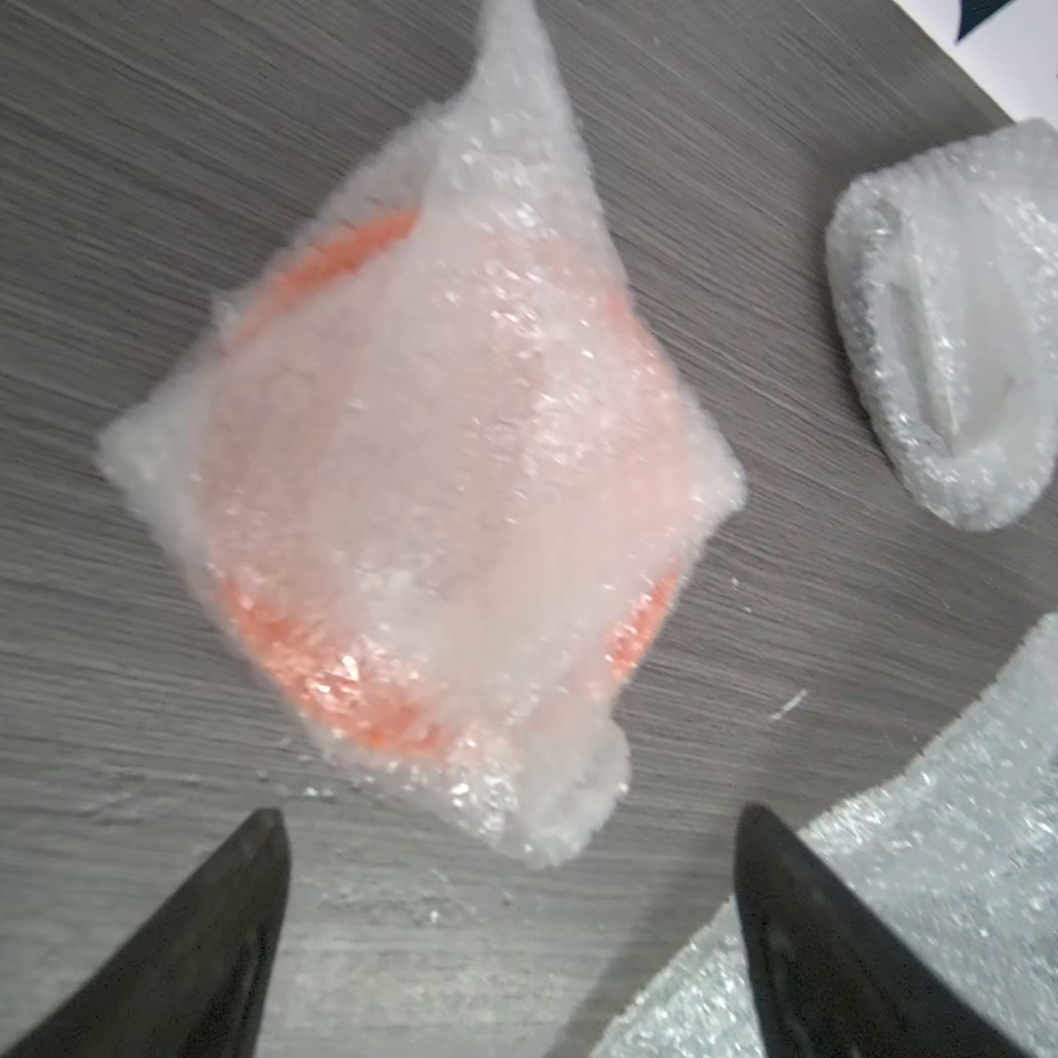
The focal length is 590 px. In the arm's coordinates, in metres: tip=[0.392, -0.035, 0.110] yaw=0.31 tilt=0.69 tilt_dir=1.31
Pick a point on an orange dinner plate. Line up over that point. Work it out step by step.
Orange dinner plate: pixel (369, 706)
Going straight down, the gripper lands at: (396, 756)
Error right in the image ≈ -0.006 m
Error up in the image ≈ 0.011 m
Image right, in the arm's axes = (cos(yaw), sin(yaw)) = (cos(0.31), sin(0.31)) = (0.952, 0.305)
Image up, in the arm's axes = (-sin(yaw), cos(yaw)) = (-0.305, 0.952)
Move = error right × image right + error up × image up = -0.006 × (0.952, 0.305) + 0.011 × (-0.305, 0.952) = (-0.009, 0.009) m
New position = tip + move = (0.392, -0.035) + (-0.009, 0.009) = (0.383, -0.026) m
Distance to move = √((-0.009)² + 0.009²) = 0.013 m
Already lined up (within 0.02 m)? 0.013 < 0.02, so yes
